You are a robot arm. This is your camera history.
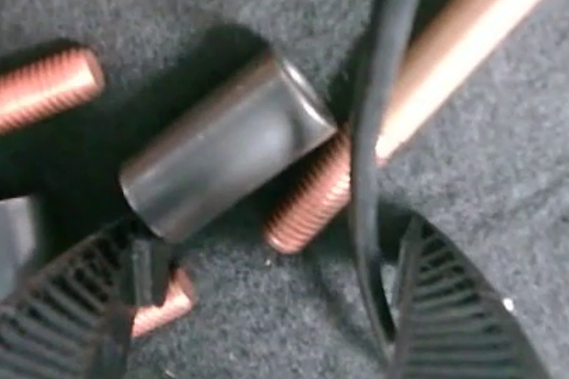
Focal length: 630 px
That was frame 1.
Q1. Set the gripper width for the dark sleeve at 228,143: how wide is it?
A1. 1.9cm

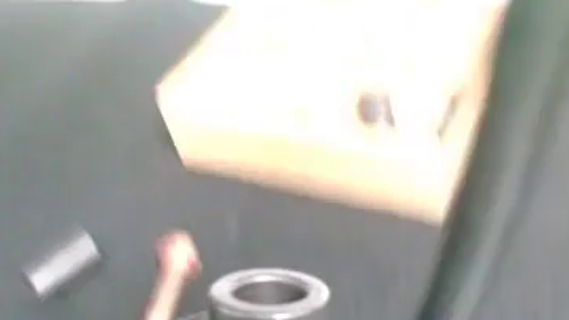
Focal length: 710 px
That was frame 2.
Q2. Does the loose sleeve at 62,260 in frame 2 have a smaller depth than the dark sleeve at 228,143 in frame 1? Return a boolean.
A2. false

